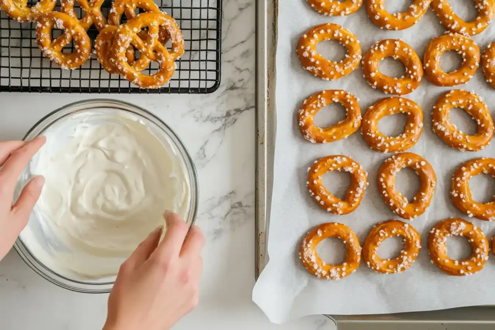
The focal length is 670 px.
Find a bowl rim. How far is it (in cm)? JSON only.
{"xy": [152, 119], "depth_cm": 74.9}
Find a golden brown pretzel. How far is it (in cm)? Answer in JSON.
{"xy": [148, 48], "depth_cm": 75.9}
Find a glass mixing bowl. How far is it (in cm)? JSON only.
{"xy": [35, 219], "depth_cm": 76.3}
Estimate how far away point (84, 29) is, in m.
0.770
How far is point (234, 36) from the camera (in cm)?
82.4
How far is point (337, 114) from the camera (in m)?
0.826
